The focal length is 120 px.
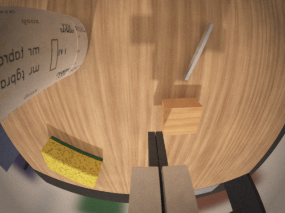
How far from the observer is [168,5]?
7.6 cm

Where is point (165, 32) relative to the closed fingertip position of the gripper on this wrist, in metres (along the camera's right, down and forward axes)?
(0.009, -0.095, -0.019)

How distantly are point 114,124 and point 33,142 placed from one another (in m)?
0.228

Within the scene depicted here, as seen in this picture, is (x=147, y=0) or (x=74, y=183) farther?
(x=74, y=183)

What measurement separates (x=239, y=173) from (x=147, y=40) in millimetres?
452

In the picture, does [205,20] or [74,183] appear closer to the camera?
[205,20]

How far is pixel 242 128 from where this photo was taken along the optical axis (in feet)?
0.477

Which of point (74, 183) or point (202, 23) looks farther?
point (74, 183)

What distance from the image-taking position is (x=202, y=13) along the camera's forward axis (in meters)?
0.076

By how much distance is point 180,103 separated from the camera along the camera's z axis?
0.110 meters

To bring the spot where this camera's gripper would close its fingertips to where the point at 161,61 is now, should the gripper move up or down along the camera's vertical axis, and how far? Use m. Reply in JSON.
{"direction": "up", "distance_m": 0.071}

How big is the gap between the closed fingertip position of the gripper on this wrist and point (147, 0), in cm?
12.8

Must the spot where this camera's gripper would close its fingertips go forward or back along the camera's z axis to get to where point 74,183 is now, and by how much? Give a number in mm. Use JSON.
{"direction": "forward", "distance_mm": 161}

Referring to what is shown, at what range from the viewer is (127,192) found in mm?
263

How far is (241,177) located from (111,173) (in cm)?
136.8

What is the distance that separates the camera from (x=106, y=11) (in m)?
0.079

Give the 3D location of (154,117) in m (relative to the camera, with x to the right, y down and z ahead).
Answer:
(0.014, 0.013, 0.134)

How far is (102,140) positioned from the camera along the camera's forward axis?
6.15 inches

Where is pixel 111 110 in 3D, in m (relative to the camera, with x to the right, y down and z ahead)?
(-0.036, 0.005, 0.131)

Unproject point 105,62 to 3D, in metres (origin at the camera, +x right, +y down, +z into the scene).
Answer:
(-0.036, -0.043, 0.104)

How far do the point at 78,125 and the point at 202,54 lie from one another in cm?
17.4

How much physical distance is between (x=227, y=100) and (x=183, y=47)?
0.087 m

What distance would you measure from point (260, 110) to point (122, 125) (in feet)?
0.746

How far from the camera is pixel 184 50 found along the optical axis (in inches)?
3.82

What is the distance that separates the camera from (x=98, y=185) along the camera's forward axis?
9.78 inches
